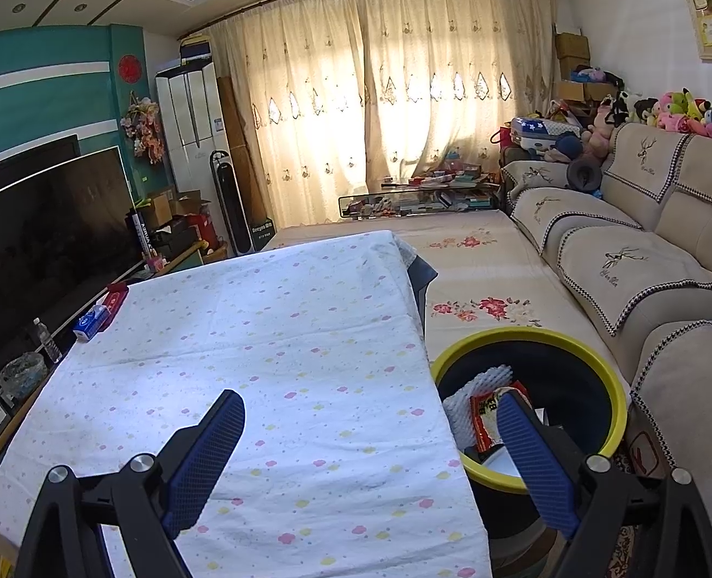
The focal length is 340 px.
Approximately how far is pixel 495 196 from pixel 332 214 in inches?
56.92

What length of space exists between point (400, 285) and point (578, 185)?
189.3 centimetres

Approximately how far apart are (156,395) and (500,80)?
301.5 cm

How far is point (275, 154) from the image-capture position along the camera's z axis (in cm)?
282.3

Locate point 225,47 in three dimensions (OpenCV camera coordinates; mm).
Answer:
(-1207, -2218, 2309)

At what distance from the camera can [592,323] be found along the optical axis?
3.294ft

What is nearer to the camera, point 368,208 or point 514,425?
point 514,425

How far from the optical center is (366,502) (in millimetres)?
195

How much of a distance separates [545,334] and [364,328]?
231mm

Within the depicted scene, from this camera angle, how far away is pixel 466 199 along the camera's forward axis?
240.6 cm

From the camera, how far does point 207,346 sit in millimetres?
398

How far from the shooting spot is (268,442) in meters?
0.254

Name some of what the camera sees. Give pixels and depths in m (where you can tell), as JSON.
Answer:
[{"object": "dark trash bin", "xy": [586, 389], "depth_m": 0.322}, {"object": "red snack wrapper", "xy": [488, 417], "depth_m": 0.359}, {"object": "long beige sofa", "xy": [646, 253], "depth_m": 0.842}, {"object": "white foam net sleeve", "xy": [474, 392]}]

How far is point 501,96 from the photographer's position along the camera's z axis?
7.492 feet

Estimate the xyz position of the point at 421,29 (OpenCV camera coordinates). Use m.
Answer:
(0.506, -2.146, 2.101)

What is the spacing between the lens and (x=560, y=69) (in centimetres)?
199.2

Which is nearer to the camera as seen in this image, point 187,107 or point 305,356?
point 305,356

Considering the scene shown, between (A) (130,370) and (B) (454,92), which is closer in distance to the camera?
(A) (130,370)
